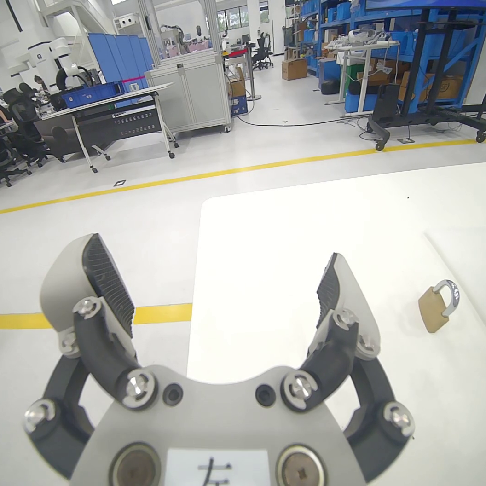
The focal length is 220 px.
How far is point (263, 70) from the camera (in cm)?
611.6
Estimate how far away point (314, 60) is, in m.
4.82
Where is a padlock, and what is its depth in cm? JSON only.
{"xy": [438, 307], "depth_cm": 23.3}
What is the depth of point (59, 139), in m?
2.99
